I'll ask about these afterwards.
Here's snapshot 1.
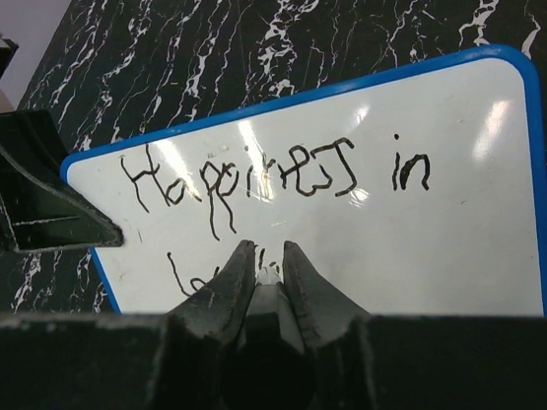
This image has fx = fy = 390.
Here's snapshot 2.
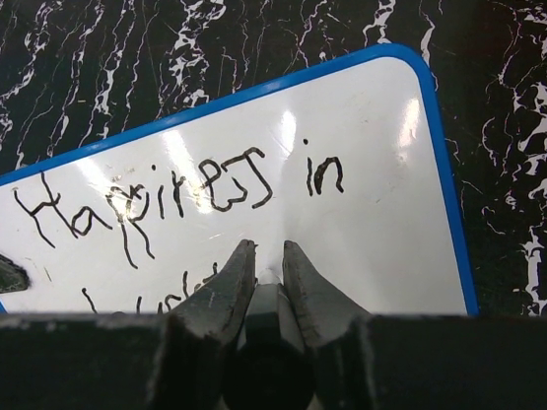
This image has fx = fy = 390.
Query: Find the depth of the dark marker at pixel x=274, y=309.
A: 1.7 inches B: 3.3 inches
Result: B: 3.3 inches
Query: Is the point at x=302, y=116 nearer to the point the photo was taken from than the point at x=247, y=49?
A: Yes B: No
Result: A: Yes
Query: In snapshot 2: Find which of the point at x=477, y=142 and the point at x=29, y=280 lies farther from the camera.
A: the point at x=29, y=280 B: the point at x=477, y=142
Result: B: the point at x=477, y=142
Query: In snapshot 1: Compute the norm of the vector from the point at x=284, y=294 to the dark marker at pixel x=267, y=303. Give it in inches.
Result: 0.6 inches.
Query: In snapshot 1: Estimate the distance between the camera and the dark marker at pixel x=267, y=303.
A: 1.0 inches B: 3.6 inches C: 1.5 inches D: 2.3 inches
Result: B: 3.6 inches
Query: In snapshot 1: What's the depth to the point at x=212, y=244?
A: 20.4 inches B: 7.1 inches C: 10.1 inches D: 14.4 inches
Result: C: 10.1 inches
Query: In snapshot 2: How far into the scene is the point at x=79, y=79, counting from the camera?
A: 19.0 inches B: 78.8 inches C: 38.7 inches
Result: A: 19.0 inches
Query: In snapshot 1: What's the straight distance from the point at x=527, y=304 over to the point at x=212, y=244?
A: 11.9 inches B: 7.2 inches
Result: B: 7.2 inches
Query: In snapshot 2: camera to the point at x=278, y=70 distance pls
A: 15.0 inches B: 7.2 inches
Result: A: 15.0 inches
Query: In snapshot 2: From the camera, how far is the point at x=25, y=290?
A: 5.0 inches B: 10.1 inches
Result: B: 10.1 inches
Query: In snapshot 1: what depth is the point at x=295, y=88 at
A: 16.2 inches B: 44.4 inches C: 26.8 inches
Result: A: 16.2 inches
